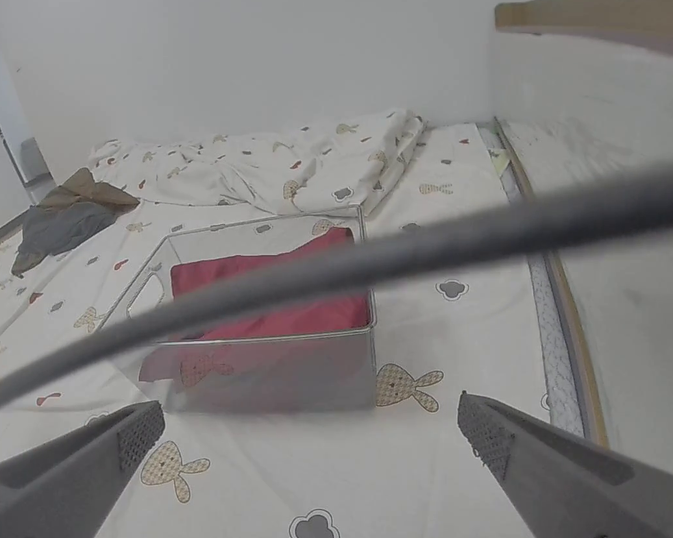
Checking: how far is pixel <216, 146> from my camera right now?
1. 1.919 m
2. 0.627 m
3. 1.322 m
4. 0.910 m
3
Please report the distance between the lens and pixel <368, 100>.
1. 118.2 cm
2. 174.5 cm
1
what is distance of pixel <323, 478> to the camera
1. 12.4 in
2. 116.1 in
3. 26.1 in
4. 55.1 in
1
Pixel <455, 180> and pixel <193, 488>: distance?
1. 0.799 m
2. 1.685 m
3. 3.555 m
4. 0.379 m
1
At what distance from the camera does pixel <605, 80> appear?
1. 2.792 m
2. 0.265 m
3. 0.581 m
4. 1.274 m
2
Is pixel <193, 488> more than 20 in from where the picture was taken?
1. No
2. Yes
1
